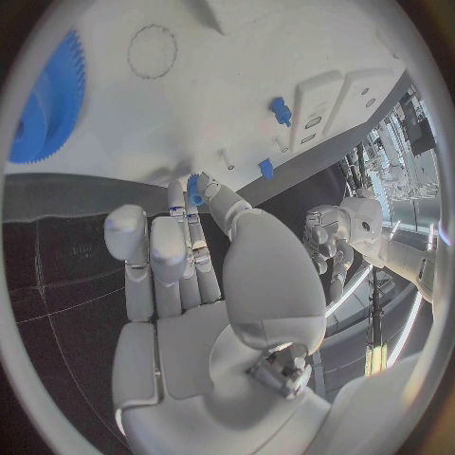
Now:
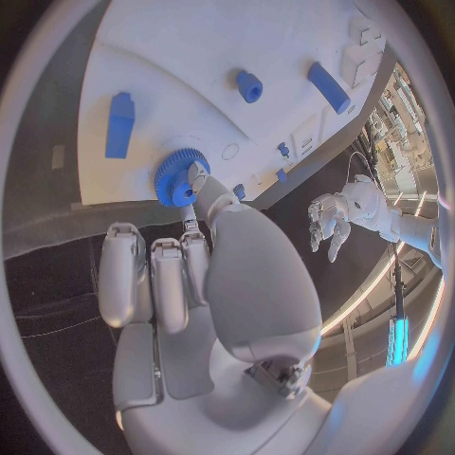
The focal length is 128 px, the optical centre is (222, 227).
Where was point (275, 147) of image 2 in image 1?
[267, 100]
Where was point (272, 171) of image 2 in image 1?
[254, 157]
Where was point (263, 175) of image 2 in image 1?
[239, 159]
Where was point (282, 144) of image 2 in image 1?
[280, 100]
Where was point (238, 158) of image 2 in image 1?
[185, 90]
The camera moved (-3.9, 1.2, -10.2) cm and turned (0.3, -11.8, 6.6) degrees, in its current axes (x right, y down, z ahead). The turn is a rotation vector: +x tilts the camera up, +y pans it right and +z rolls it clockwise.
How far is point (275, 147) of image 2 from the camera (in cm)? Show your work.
Match in image 1: (267, 100)
Lens distortion: too large to triangulate
Depth by eye ~ 18.1 cm
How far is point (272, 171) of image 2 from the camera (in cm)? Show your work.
Match in image 1: (254, 157)
Lens distortion: too large to triangulate
Depth by eye ~ 26.5 cm
